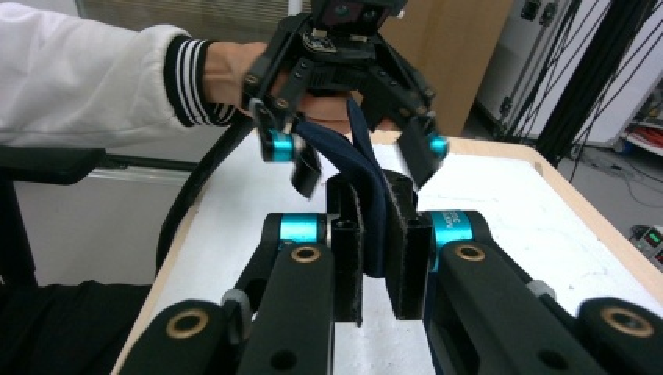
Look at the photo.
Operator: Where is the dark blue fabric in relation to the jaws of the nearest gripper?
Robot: The dark blue fabric is between the gripper's two black jaws.
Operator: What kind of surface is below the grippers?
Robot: A white tabletop with a wooden edge
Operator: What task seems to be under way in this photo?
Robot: A strip of dark fabric is being handled with robotic grippers.
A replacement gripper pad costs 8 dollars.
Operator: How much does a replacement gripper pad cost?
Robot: 8 dollars
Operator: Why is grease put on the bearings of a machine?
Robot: Grease reduces friction and wear between the moving parts.
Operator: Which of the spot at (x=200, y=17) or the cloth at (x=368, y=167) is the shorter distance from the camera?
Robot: cloth at (x=368, y=167)
